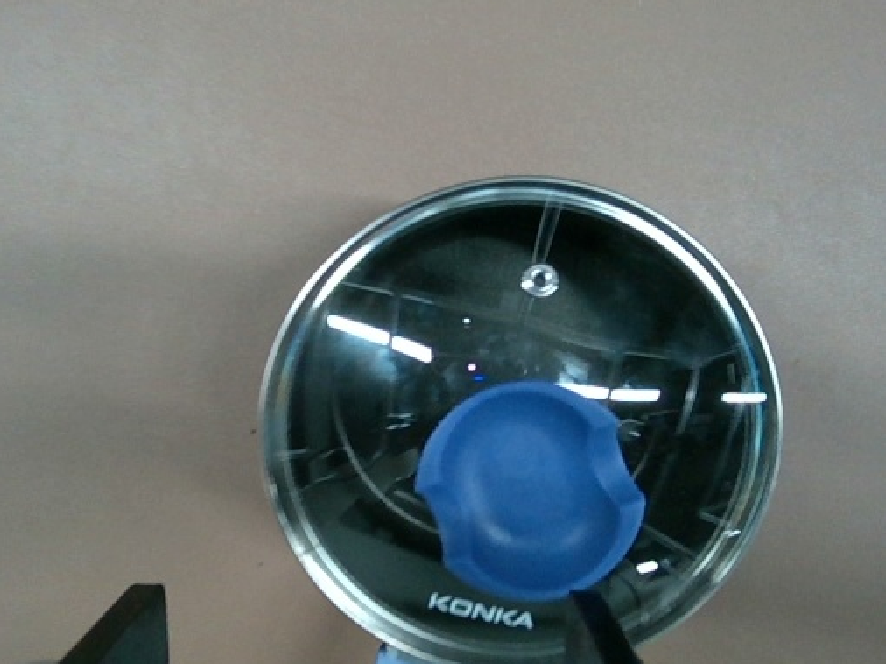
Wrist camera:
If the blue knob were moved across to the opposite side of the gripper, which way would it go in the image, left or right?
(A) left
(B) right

A

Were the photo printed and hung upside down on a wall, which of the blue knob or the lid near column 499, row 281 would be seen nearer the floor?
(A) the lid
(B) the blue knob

A

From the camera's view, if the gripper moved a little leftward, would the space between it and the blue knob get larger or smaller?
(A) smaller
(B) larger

B

